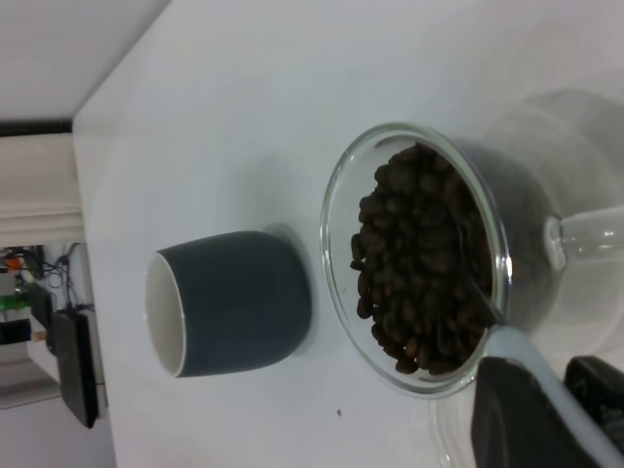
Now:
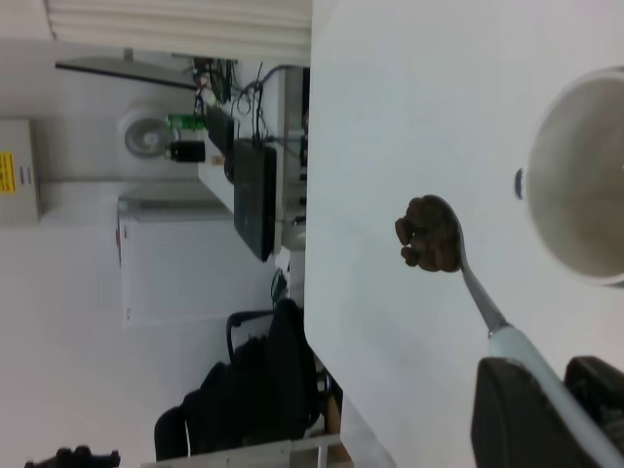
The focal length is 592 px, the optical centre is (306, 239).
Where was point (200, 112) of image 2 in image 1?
[21, 291]
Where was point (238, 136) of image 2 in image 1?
[56, 308]
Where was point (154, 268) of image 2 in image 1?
out of view
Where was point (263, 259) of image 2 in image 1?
[89, 425]
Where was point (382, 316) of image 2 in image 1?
[162, 444]
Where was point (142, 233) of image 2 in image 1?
out of view
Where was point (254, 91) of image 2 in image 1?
[62, 264]
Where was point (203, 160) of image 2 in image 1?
[29, 338]
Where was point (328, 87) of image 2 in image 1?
[99, 258]
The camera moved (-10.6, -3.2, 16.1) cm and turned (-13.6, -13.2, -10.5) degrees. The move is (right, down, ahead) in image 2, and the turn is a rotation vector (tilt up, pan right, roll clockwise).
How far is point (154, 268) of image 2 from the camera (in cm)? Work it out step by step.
Same point in image 1: out of view, so can't triangulate
Depth ≈ 296.6 cm
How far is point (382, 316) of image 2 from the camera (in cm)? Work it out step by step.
Same point in image 1: (162, 444)
Lens distortion: small
Without the rotation = (162, 444) rotated by (13.6, 13.2, 10.5) degrees = (285, 277)
Disparity in x = 285 − 382 = -97 px
Pixels from centre = 285 − 306 = -21 px
Depth = (focal length × move right − pixels from centre × move ahead) ÷ disparity = (592 × (-10.6) − (-21) × 16.1) ÷ (-97) = (-6275.2 − (-338.1)) ÷ (-97) = -5937.1 ÷ (-97) = 61.2 cm
